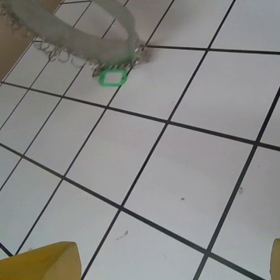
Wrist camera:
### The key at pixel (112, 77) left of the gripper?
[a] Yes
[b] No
a

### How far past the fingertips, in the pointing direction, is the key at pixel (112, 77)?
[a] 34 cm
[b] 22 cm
a

